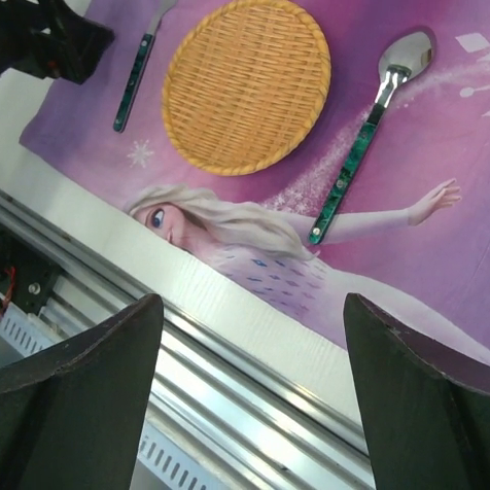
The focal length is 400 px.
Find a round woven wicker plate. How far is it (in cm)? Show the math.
Pixel: (245, 91)
Edges: (179, 153), (313, 19)
Apparent span = √((313 - 179)² + (153 - 19)²) = 190 px
True span ≈ 17.6 cm
Depth = focal length · true span / apparent span = 400 · 17.6 / 190 = 37.1 cm
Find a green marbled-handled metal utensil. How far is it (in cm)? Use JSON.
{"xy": [405, 60], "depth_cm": 34.7}
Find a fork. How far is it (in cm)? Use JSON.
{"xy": [142, 51], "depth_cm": 45.7}
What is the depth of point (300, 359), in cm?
35.7
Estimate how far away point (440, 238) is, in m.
0.322
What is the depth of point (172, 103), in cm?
41.9
